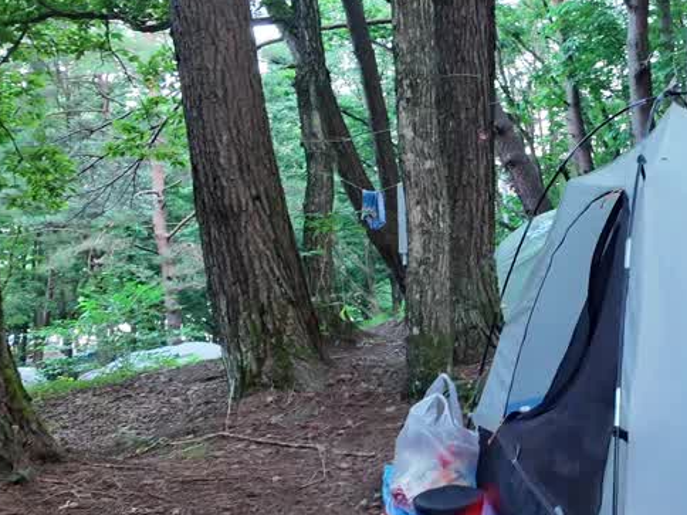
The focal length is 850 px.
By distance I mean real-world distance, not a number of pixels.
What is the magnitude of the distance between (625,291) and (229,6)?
4683 millimetres

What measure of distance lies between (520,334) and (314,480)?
1.41 metres

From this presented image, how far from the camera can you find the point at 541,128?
23961 millimetres

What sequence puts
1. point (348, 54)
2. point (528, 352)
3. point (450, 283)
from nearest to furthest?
point (528, 352) → point (450, 283) → point (348, 54)

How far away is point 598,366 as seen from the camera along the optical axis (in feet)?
9.75

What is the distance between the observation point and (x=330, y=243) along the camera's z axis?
31.9 ft

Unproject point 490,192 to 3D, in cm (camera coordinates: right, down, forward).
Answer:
(114, -50, 655)

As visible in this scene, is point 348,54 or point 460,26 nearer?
point 460,26

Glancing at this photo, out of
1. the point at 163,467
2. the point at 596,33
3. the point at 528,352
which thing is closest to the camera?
the point at 528,352

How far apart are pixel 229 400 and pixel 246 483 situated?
1.61 m

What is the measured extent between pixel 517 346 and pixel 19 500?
2.31 meters

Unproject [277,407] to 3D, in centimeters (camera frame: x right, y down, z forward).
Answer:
(-41, 103, 597)

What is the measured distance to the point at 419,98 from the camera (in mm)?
5794

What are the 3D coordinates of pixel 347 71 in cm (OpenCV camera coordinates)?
(27, -493, 2397)

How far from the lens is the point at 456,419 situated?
441 centimetres

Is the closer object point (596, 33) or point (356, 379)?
point (356, 379)

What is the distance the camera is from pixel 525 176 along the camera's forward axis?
407 inches

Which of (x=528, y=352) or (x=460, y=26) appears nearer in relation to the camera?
(x=528, y=352)

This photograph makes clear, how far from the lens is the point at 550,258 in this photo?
13.0ft

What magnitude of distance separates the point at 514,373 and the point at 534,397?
0.18 m

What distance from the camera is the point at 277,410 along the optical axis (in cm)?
593

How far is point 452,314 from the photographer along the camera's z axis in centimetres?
576

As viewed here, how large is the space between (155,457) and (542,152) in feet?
60.0
